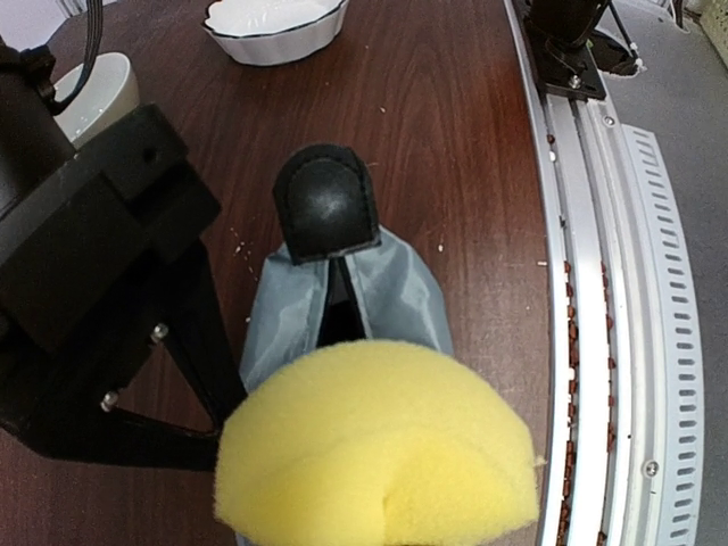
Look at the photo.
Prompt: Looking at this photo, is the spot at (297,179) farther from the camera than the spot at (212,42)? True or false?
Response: false

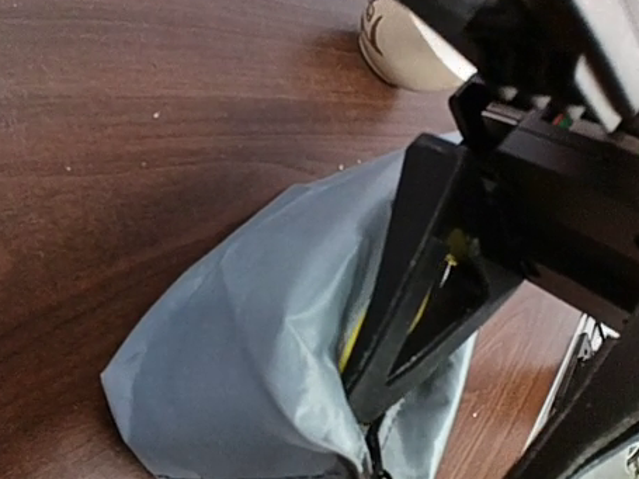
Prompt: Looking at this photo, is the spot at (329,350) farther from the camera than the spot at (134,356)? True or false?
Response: false

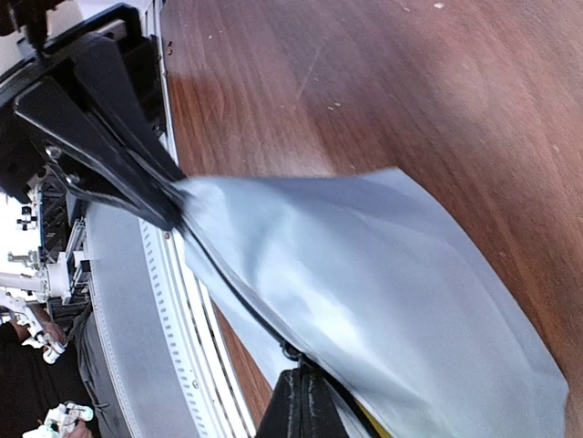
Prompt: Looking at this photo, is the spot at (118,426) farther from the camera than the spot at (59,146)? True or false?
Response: true

